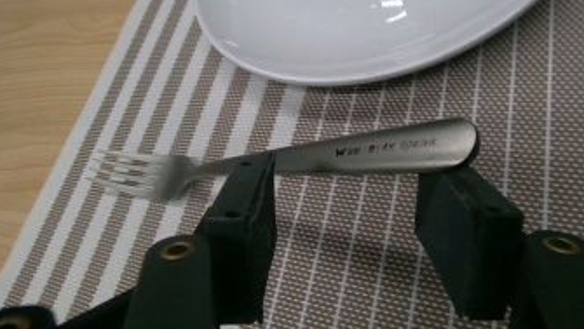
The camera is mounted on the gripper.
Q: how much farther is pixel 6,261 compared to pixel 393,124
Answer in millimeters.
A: 61 mm
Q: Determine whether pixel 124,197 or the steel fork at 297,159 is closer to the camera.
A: the steel fork at 297,159
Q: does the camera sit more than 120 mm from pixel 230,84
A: yes
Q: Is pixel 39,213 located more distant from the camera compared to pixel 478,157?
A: yes
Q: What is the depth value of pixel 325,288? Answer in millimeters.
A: 142 mm
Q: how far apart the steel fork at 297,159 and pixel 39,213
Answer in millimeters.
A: 181 mm
